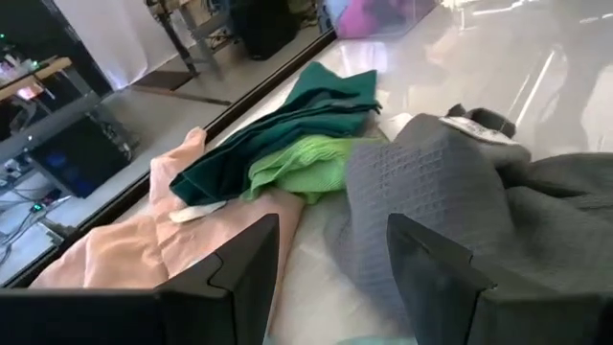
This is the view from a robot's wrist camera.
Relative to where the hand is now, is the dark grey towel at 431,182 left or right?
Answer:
Right
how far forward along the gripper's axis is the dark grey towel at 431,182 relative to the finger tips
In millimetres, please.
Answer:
Roughly 37 mm
